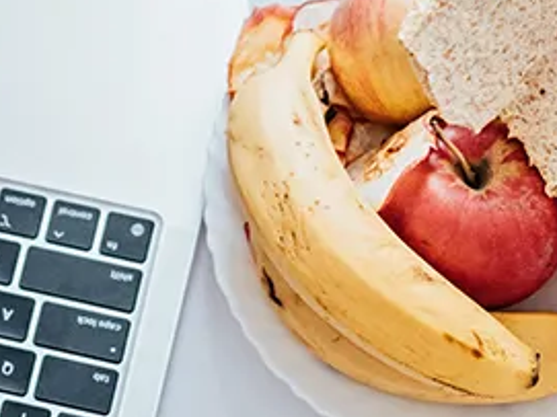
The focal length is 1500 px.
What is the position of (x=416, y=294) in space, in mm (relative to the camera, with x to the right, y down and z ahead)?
(52, 33, 590)

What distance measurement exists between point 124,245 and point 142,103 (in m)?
0.07

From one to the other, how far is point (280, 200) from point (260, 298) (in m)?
0.06

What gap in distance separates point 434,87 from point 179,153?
140 mm

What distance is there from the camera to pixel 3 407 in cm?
63

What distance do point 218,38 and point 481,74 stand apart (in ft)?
0.49

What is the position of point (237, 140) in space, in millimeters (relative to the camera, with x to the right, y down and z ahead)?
(-17, -28, 634)

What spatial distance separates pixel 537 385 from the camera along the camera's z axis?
2.04ft

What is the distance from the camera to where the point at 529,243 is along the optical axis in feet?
2.04

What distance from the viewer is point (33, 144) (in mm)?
672

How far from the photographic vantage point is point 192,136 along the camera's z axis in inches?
27.0

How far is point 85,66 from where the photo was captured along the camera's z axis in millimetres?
688

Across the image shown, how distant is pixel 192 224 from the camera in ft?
2.21

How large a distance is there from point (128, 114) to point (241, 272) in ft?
0.30

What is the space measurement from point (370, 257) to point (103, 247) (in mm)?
131

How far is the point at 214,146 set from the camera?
673 millimetres

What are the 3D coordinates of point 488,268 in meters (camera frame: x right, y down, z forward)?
(0.08, 0.02, 0.62)

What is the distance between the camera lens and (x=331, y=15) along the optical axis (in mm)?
672
